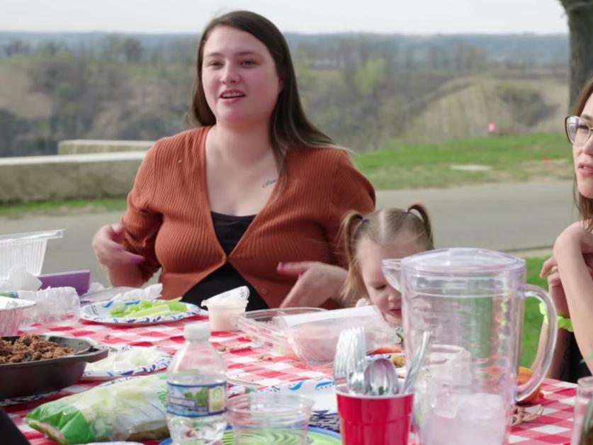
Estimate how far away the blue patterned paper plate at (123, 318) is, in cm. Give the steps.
Edges: (79, 312), (202, 312)
Real span ≈ 33.3 cm
Apparent span = 202 − 79 = 123 px
Focal length ≈ 1060 px
Distance from the camera = focal length × real span ÷ apparent span = 1060 × 33.3 ÷ 123 = 287.0 cm
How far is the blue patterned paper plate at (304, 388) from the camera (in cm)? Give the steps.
Edges: (252, 390), (334, 390)
Real span ≈ 15.0 cm
Apparent span = 334 − 252 = 82 px
Distance from the camera = focal length × real span ÷ apparent span = 1060 × 15.0 ÷ 82 = 193.9 cm
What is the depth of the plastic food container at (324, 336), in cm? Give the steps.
Edges: (287, 342), (393, 328)
Real span ≈ 22.9 cm
Apparent span = √((393 − 287)² + (342 − 328)²) = 107 px
Distance from the camera = focal length × real span ÷ apparent span = 1060 × 22.9 ÷ 107 = 226.9 cm
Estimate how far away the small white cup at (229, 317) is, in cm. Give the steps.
Edges: (207, 307), (246, 307)
Real span ≈ 9.9 cm
Apparent span = 246 − 207 = 39 px
Distance from the camera = focal length × real span ÷ apparent span = 1060 × 9.9 ÷ 39 = 269.1 cm
